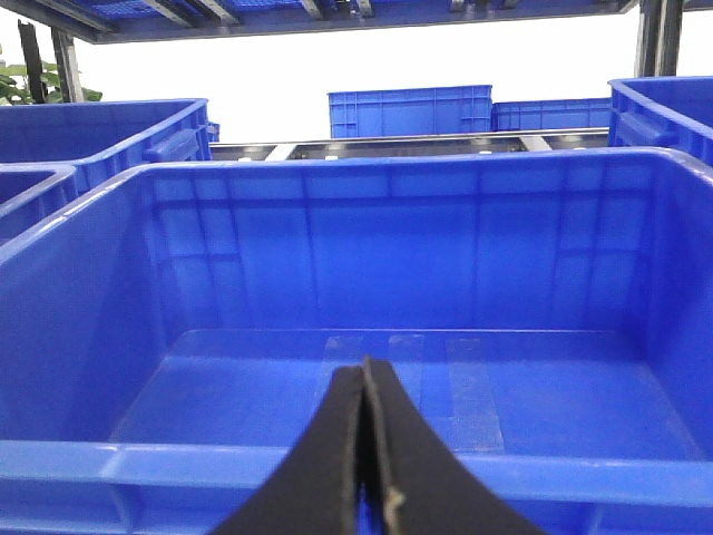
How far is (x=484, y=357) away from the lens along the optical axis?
1.499 ft

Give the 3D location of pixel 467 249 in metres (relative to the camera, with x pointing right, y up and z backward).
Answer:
(0.095, 0.005, -0.457)

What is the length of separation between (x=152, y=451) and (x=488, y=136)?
102.2cm

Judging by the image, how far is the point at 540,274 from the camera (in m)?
0.461

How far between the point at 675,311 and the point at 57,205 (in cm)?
47.1

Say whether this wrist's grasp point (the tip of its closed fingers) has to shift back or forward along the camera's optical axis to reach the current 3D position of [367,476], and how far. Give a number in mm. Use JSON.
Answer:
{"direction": "back", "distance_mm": 20}

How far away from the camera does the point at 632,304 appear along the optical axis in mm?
459

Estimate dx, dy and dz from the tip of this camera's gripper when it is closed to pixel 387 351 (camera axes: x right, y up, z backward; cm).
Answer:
(2.6, -5.1, -35.4)

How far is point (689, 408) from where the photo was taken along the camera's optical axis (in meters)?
0.372

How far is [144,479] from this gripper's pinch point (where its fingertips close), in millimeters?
84

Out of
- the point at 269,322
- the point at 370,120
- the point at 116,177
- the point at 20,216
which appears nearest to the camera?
the point at 20,216

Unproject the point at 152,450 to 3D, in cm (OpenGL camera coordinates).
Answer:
(-6.2, -6.0, -17.0)

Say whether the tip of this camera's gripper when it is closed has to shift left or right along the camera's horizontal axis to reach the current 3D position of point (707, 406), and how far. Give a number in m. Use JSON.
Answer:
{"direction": "right", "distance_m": 0.222}

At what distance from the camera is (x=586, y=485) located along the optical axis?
150 mm

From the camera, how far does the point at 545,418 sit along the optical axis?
0.392m

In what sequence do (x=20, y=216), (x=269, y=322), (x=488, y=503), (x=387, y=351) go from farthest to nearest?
(x=269, y=322)
(x=387, y=351)
(x=20, y=216)
(x=488, y=503)

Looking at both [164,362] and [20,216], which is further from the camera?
[164,362]

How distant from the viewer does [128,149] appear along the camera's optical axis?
1.780 ft

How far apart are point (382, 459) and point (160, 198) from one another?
1.399ft

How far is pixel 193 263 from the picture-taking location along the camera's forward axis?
48.8 cm

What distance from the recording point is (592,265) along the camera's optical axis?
17.85 inches

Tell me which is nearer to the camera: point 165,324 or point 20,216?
point 20,216

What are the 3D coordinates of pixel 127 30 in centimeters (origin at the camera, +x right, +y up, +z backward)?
(-84.5, 84.0, -207.5)

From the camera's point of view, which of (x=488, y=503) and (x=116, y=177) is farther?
(x=116, y=177)

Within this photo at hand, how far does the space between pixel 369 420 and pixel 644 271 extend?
41.4 cm

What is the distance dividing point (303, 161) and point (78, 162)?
0.206 metres

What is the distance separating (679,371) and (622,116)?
0.360 m
